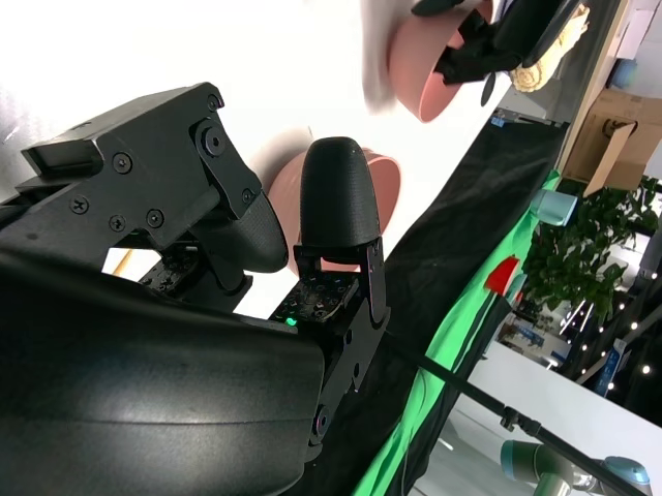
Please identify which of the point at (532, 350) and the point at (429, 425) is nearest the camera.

the point at (429, 425)

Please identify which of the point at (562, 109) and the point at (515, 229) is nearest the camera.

the point at (515, 229)

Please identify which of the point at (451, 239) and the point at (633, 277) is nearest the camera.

the point at (451, 239)

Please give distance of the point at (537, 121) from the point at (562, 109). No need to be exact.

0.74m

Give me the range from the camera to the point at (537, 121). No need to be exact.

0.97m

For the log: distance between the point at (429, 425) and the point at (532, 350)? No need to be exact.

4.24m

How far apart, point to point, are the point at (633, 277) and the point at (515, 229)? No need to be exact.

4.28m

